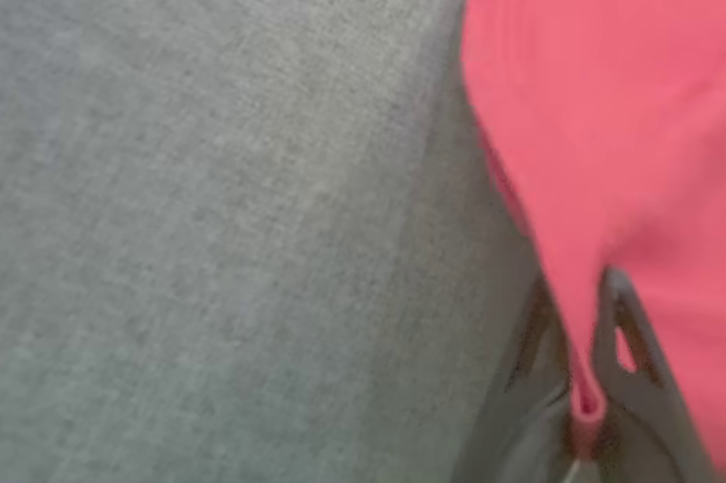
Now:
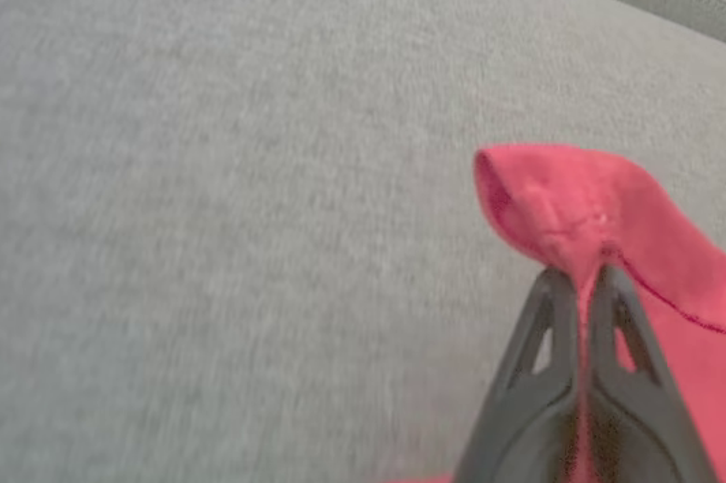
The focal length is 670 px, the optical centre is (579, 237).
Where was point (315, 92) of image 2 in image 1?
out of view
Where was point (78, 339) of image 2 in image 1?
out of view
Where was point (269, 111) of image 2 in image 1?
out of view
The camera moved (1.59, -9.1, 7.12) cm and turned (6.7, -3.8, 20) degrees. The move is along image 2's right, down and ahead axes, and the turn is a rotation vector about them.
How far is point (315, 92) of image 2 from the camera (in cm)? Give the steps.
Same point in image 1: out of view, so can't triangulate
Depth ~ 19.8 cm
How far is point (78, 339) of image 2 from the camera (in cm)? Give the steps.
Same point in image 1: out of view, so can't triangulate
Depth ~ 13.0 cm
